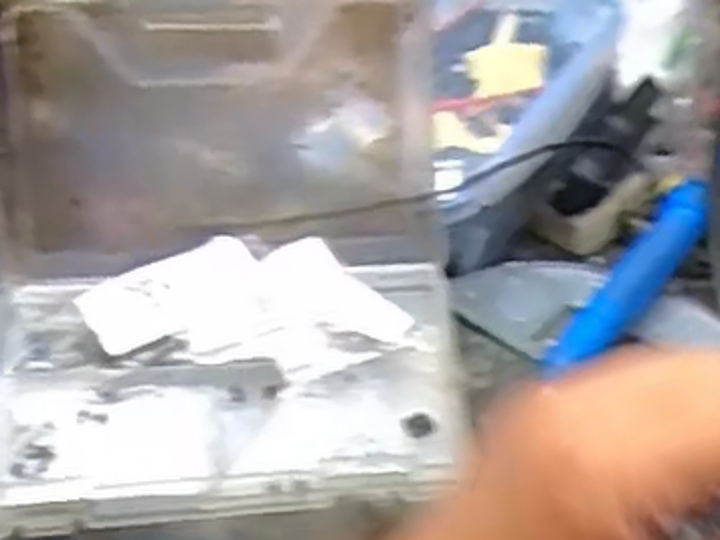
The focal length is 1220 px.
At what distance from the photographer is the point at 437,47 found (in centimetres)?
81.2

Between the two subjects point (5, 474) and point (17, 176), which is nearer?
point (5, 474)

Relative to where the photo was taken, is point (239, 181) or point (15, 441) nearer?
point (15, 441)

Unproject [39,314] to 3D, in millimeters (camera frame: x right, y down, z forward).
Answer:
(-158, 22, 635)

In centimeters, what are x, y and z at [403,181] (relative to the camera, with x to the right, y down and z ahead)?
(2.5, -5.0, 69.0)

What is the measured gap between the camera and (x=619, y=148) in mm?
736

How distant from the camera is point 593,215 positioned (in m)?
0.76

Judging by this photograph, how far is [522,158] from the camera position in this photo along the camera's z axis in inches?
28.05

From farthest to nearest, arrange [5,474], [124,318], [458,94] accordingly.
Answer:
[458,94] > [124,318] > [5,474]

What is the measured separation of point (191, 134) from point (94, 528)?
0.24 meters

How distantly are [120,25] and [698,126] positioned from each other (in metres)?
0.41

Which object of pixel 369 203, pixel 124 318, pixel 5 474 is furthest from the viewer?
pixel 369 203

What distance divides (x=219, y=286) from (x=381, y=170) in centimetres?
12.2

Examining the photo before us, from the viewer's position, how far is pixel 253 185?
69.6 cm

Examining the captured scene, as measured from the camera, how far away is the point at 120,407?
583mm

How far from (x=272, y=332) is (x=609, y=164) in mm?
251

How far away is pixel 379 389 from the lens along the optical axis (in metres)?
0.59

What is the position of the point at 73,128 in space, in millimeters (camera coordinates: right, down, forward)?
(-151, -75, 676)

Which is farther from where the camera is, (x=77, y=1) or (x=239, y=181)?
(x=239, y=181)

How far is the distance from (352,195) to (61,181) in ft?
0.50

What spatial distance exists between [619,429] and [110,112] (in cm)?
44.2

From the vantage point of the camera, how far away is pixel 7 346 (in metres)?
0.62

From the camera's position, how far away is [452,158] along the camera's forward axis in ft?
2.41
